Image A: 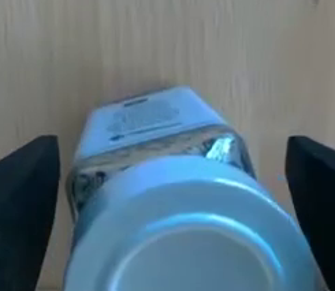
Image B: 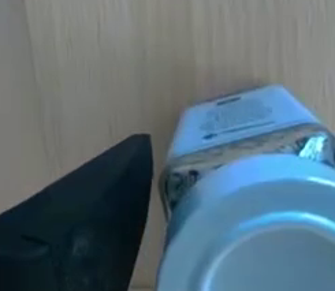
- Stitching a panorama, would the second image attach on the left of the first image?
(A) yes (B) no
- A
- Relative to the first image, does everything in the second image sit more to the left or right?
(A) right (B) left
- A
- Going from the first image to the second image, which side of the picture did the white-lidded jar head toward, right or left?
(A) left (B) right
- B
